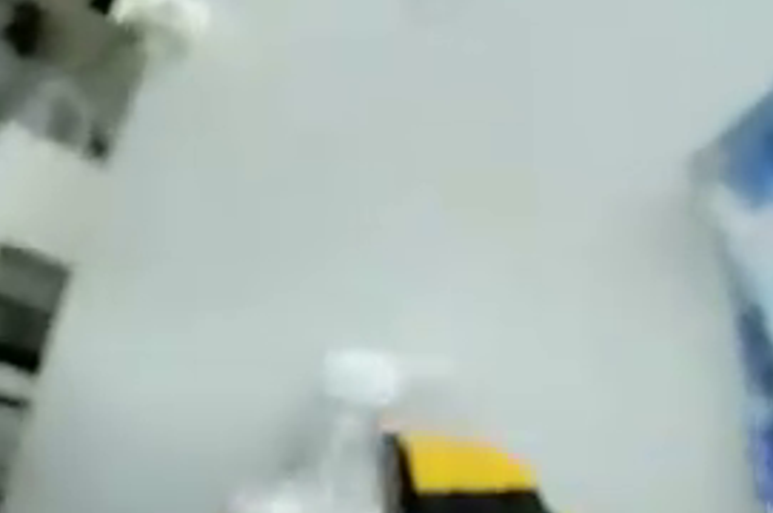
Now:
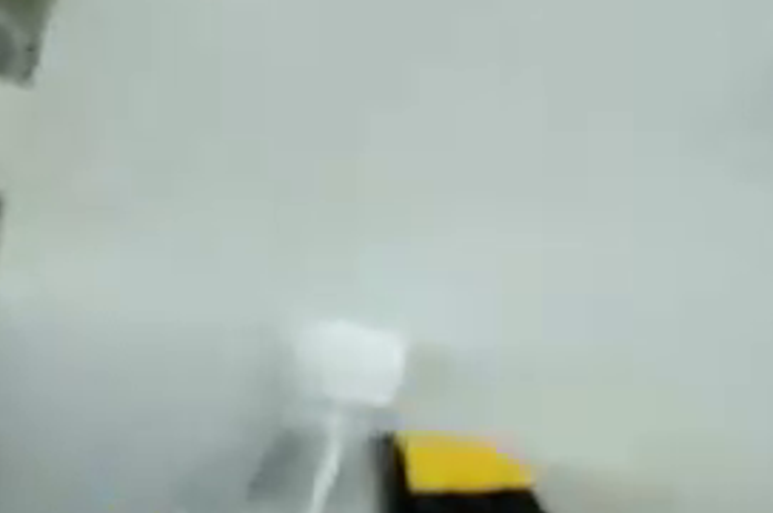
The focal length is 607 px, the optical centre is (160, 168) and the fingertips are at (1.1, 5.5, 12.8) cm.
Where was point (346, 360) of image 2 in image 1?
[355, 384]
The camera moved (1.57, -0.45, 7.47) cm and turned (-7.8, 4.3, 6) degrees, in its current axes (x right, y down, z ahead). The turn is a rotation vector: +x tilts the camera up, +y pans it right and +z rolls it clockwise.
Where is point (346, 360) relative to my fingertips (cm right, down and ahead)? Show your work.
Same point in image 1: (355, 384)
Lens distortion: too large to triangulate
Depth ≈ 13.7 cm
Right of the camera ≈ 4.5 cm
Down from the camera ≈ 4.7 cm
Offset = (right, down, depth) - fingertips = (4.5, 4.7, 13.7) - (1.1, 5.5, 12.8) = (3.4, -0.8, 0.9) cm
Between the fingers? maybe
